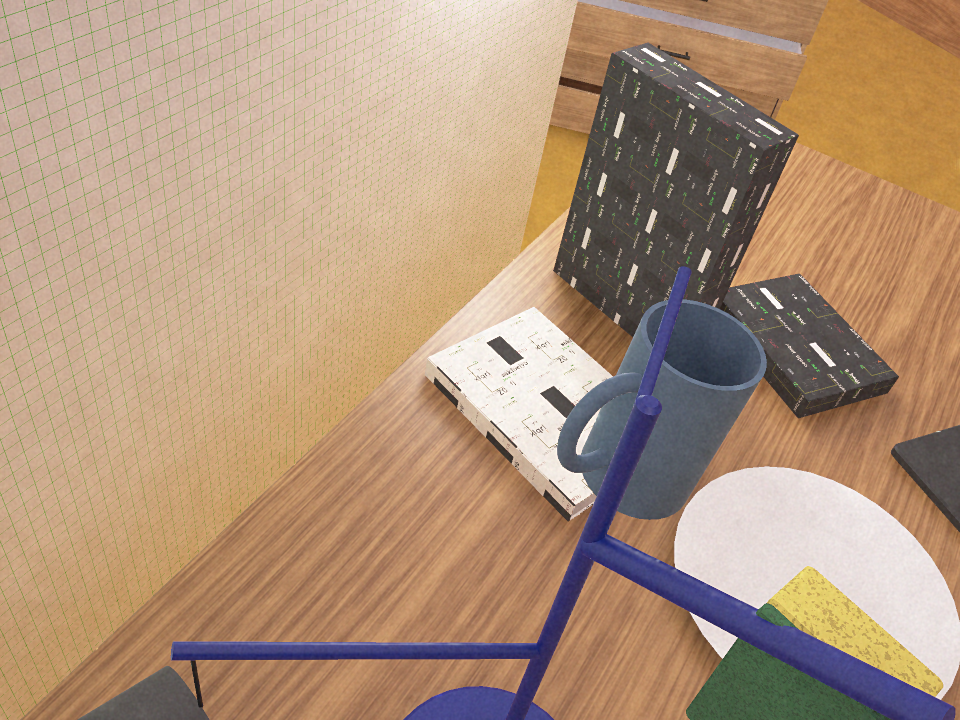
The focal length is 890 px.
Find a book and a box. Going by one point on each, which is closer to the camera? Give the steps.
Book: at (524, 398), depth: about 86.6 cm
Box: at (808, 346), depth: about 97.9 cm
Compare the depths: 86.6 < 97.9
Closer: book
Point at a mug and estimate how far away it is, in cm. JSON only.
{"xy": [683, 400], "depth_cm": 43.3}
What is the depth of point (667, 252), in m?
0.900
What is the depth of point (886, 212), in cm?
125.2
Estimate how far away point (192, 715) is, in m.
0.438
